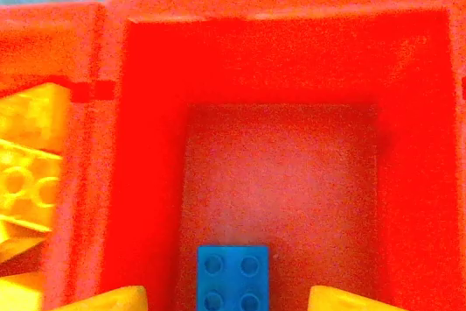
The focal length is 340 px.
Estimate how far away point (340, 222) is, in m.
0.166
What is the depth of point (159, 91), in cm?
14.2
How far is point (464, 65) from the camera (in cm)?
9.6
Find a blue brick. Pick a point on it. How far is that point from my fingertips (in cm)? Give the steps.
Where the fingertips would meet: pixel (228, 302), depth ≈ 9.3 cm
Blue brick: pixel (233, 300), depth ≈ 14.6 cm
Ahead = object depth − fingertip depth = 14.6 − 9.3 = 5.3 cm
Right of the fingertips ≈ 0.2 cm
Down from the fingertips ≈ 1.9 cm
Distance = √(ahead² + right² + down²) = √(5.3² + 0.2² + 1.9²) = 5.6 cm
